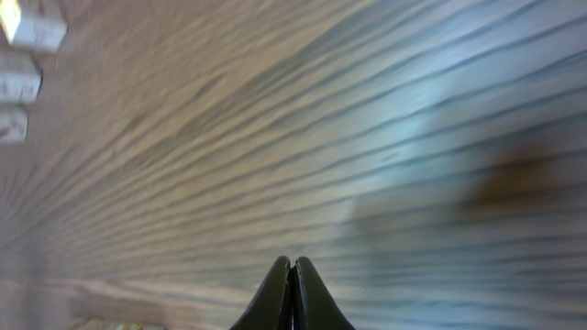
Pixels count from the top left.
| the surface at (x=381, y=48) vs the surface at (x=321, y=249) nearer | the surface at (x=381, y=48) |
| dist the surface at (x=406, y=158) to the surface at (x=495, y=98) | 3.7 cm |
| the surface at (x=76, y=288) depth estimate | 28.0 cm |
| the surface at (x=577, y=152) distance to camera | 9.5 cm |
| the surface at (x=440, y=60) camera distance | 11.2 cm |
